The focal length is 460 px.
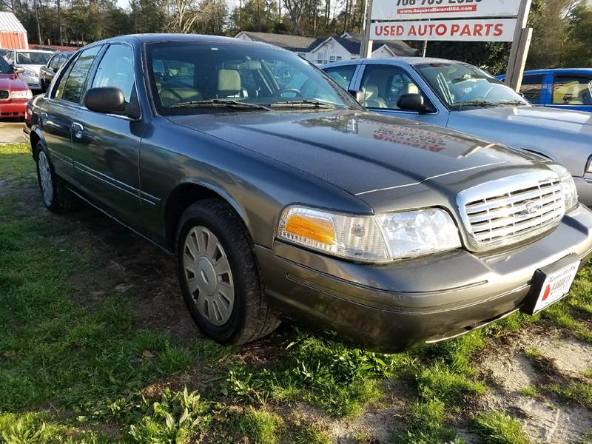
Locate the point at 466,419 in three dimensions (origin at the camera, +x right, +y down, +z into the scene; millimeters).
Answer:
(746, 863, 2025)

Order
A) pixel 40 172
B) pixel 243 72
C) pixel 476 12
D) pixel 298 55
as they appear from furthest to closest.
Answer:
pixel 476 12, pixel 40 172, pixel 298 55, pixel 243 72

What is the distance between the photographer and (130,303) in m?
2.93

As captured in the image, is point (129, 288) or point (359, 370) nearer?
point (359, 370)

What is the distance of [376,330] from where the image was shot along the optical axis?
1.78 meters

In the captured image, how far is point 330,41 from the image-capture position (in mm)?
44188

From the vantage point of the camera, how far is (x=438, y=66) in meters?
5.03

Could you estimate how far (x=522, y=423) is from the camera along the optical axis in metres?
2.01

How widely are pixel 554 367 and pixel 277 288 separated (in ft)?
5.12

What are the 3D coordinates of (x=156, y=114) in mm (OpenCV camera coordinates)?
(-828, -639, 2748)

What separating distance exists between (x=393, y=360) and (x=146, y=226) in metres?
1.68

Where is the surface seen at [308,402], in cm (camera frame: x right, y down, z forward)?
(6, 82, 210)

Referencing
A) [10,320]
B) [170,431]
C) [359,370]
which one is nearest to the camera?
[170,431]

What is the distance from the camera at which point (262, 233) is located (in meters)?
2.00

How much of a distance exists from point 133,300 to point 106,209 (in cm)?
83

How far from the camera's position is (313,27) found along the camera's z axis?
217ft

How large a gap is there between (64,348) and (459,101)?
13.5 feet

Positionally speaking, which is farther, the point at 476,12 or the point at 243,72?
the point at 476,12

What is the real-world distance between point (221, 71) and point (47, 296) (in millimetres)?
1845

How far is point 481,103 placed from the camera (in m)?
4.77

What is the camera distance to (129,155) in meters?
2.87

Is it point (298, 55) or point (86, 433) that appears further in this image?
point (298, 55)

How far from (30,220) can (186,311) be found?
2.46 meters
